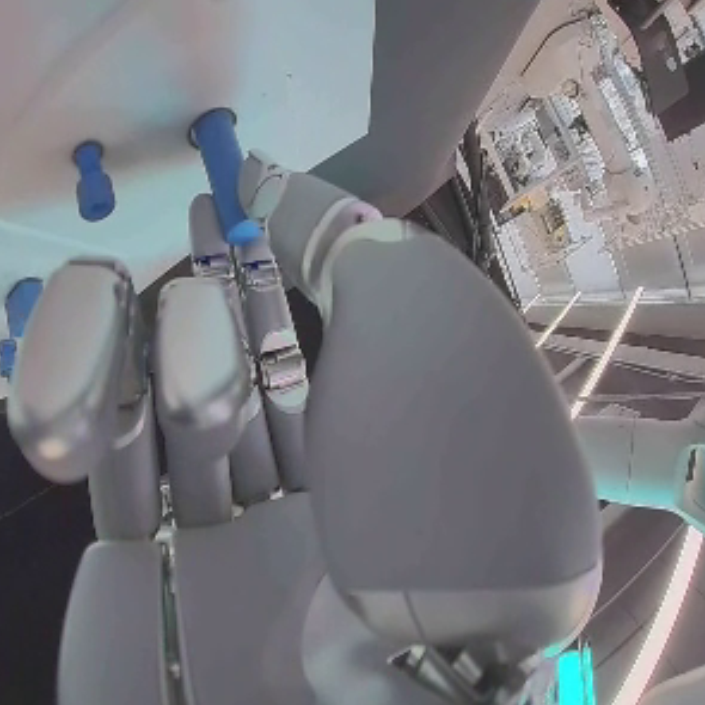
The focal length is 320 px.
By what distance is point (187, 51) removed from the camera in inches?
3.08

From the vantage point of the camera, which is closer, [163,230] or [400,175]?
[163,230]

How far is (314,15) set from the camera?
0.317 ft

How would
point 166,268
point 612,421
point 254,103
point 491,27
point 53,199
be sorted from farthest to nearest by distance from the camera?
point 612,421 → point 166,268 → point 491,27 → point 254,103 → point 53,199

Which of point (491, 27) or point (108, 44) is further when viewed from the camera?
point (491, 27)

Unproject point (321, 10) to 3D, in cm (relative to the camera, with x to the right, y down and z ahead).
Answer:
(-1.1, -10.7, 9.6)

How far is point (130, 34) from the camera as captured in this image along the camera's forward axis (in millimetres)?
59

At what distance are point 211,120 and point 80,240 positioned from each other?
87mm

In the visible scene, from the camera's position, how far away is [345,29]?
0.113m

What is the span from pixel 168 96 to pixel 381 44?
0.358 ft

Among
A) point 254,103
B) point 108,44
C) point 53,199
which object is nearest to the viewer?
point 108,44

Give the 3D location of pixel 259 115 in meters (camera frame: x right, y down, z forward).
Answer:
(-0.045, -0.090, 0.133)

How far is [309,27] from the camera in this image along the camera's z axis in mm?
101

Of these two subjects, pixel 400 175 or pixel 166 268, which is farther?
pixel 400 175

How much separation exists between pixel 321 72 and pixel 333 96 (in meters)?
0.025

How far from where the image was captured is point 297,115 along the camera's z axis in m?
0.153

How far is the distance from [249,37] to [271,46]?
0.012 metres

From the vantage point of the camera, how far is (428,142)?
12.53 inches

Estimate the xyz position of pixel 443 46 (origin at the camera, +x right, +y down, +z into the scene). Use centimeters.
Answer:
(6.0, -15.3, 16.2)

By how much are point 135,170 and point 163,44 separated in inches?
2.13

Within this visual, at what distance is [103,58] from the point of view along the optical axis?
0.059 meters

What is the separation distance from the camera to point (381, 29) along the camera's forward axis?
0.408 feet

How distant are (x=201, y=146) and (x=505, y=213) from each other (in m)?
3.469
